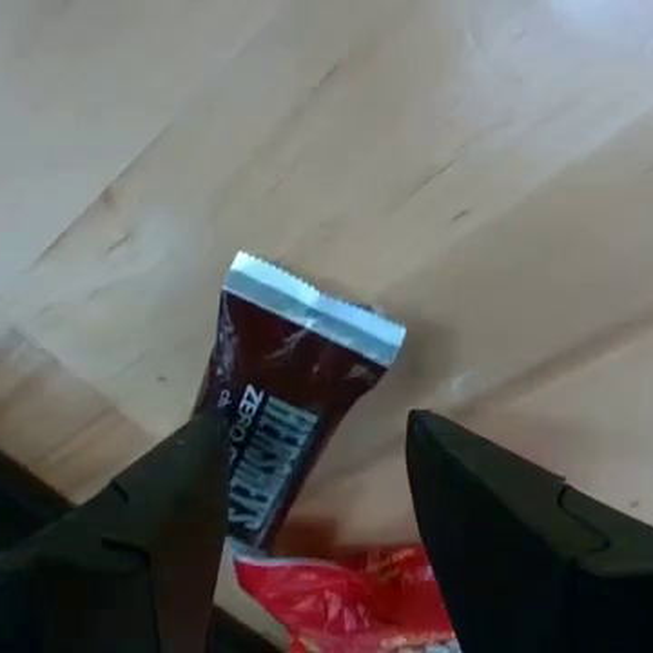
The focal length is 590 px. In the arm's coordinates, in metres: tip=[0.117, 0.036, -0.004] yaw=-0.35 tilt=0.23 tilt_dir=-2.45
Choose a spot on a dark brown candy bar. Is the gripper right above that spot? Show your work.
Dark brown candy bar: at (291, 409)
Spot straight below the gripper: (320, 434)
Error right in the image ≈ -0.005 m
Error up in the image ≈ 0.008 m
Image right, in the arm's axes = (cos(yaw), sin(yaw)) = (cos(-0.35), sin(-0.35)) = (0.939, -0.343)
Image up, in the arm's axes = (-sin(yaw), cos(yaw)) = (0.343, 0.939)
Move = error right × image right + error up × image up = -0.005 × (0.939, -0.343) + 0.008 × (0.343, 0.939) = (-0.002, 0.009) m
Target = tip + move = (0.117, 0.036) + (-0.002, 0.009) = (0.115, 0.045) m
Distance to move = √((-0.002)² + 0.009²) = 0.009 m
Lined up (within 0.02 m)? 0.009 < 0.02, so yes
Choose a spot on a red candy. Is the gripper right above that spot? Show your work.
Red candy: at (350, 590)
Spot straight below the gripper: (320, 434)
Error right in the image ≈ 0.009 m
Error up in the image ≈ -0.043 m
Image right, in the arm's axes = (cos(yaw), sin(yaw)) = (cos(-0.35), sin(-0.35)) = (0.939, -0.343)
Image up, in the arm's axes = (-sin(yaw), cos(yaw)) = (0.343, 0.939)
Move = error right × image right + error up × image up = 0.009 × (0.939, -0.343) + (-0.043) × (0.343, 0.939) = (-0.006, -0.043) m
Target = tip + move = (0.117, 0.036) + (-0.006, -0.043) = (0.111, -0.007) m
Distance to move = √((-0.006)² + (-0.043)²) = 0.043 m
Lined up (within 0.02 m)? 0.043 ≥ 0.02, so no
